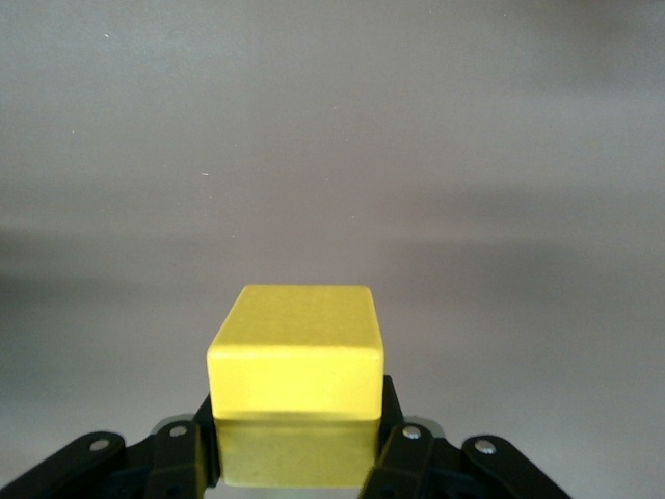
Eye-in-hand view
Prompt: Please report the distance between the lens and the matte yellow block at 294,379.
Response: 0.109 metres

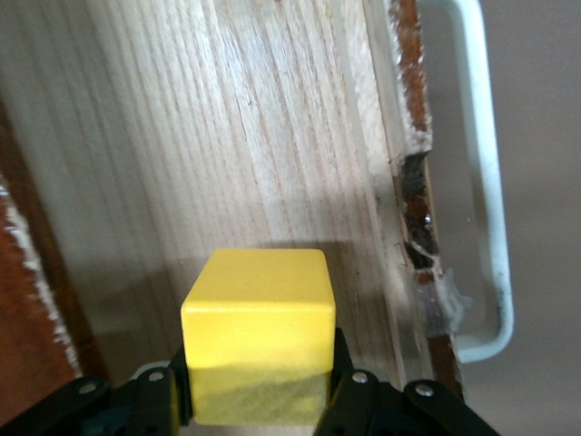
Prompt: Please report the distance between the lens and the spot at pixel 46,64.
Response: 0.192 metres

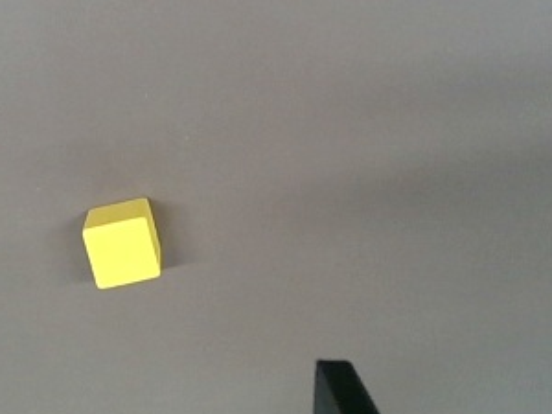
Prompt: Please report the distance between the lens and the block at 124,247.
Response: 0.525 metres

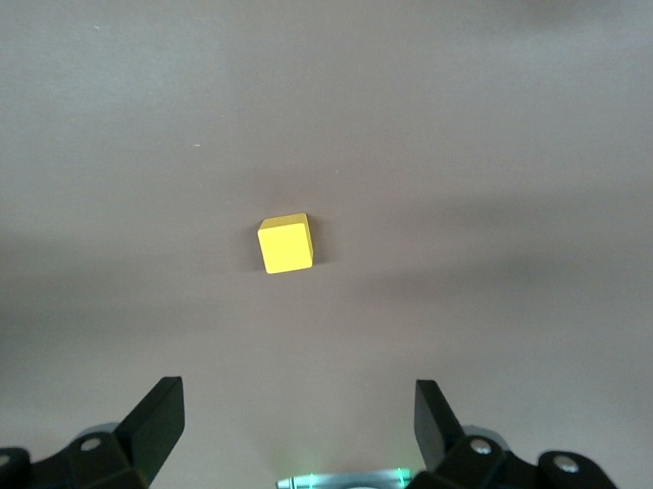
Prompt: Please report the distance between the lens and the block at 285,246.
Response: 0.407 metres

